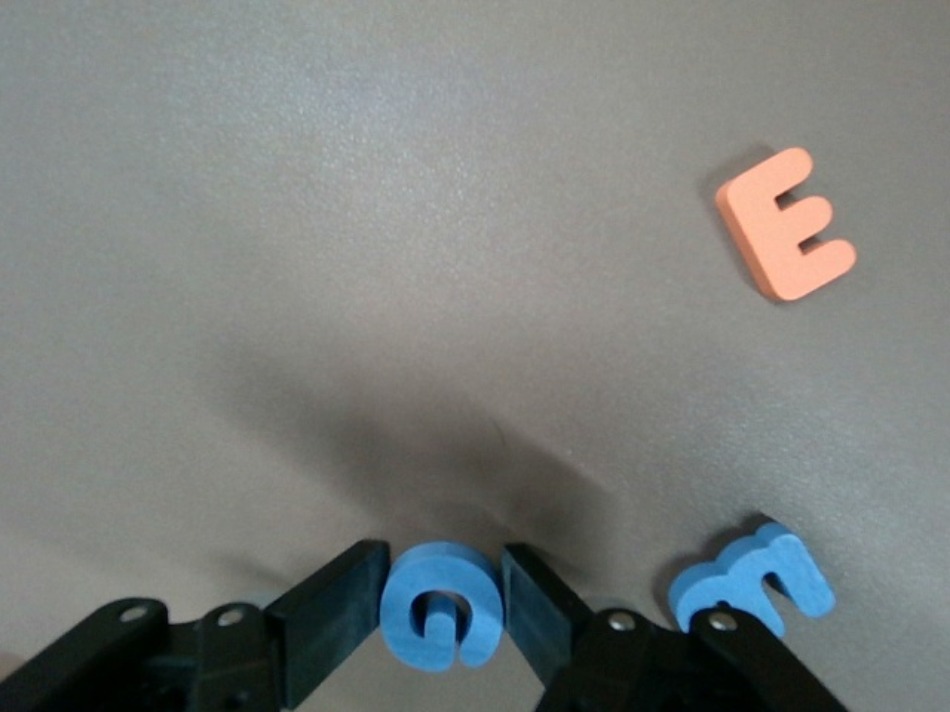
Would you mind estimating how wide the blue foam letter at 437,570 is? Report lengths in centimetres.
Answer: Around 3.0 cm.
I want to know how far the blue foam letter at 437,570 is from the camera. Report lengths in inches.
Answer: Around 5.5 in.
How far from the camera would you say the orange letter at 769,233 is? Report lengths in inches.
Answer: Around 5.2 in.
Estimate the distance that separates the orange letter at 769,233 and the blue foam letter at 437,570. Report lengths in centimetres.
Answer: Around 11.1 cm.
